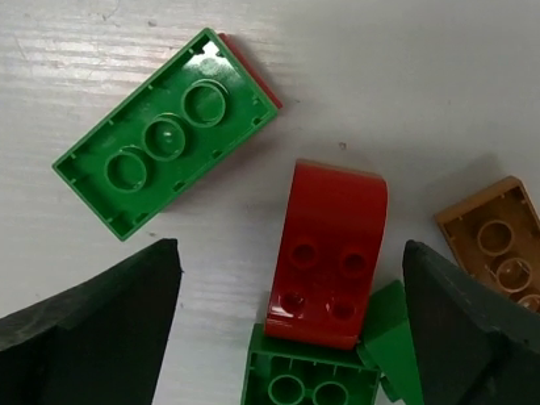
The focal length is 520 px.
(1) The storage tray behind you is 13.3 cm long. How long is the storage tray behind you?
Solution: The storage tray is 13.3 cm long.
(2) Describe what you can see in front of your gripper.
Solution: Several toy building bricks in green, red and brown lie on a pale, slightly marked surface. Some of them are turned over so their hollow undersides show, and a few are touching or stacked. Two dark gripper fingers reach in from the bottom corners.
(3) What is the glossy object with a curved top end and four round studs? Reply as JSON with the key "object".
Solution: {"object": "red toy building brick"}
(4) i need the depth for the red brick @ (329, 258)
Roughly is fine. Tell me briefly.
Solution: The red brick @ (329, 258) sits about 17 centimetres away.
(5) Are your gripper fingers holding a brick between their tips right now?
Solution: No, nothing is held between the fingertips.
